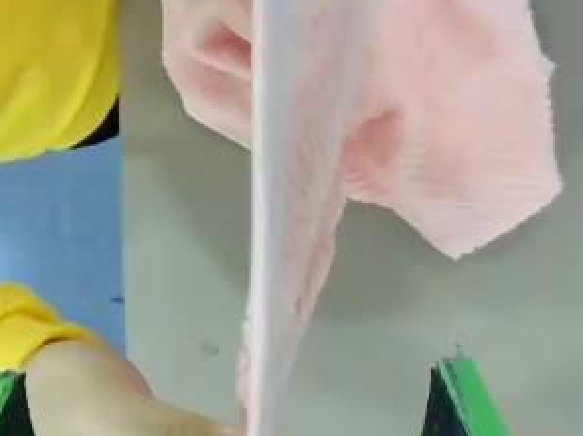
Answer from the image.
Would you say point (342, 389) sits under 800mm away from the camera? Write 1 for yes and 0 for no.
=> 1
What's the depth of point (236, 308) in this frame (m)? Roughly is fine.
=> 0.67m
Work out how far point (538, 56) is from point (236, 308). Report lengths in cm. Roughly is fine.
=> 36cm
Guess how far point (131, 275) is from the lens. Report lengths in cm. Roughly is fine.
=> 71cm
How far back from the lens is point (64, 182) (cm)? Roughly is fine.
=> 186cm
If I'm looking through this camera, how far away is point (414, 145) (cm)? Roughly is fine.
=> 50cm
